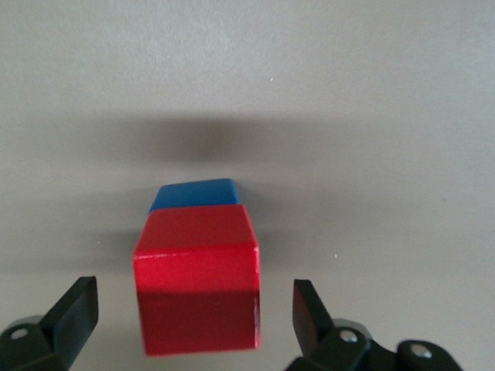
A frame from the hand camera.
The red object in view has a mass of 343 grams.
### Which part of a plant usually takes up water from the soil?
The roots

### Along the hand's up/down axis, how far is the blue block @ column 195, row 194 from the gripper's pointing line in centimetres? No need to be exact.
Up 4 cm

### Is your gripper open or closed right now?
My gripper is open.

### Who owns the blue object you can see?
I can't tell from the photo

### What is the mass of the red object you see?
The red object has a mass of 343 grams.

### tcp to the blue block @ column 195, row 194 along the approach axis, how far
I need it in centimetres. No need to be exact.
4 cm

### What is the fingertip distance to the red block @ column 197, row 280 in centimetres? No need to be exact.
4 cm

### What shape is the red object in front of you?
A rectangular block

